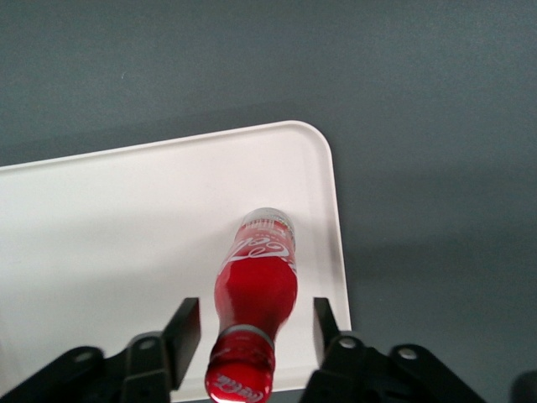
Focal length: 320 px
Q: What's the move from fingertips to the pale tray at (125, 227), per gripper axis?
A) right by 5 inches / up by 0 inches / forward by 6 inches
B) left by 5 inches / up by 0 inches / forward by 6 inches
A: B
Q: the coke bottle less than 2 inches from the end effector fingertips
A) Yes
B) No
A: A
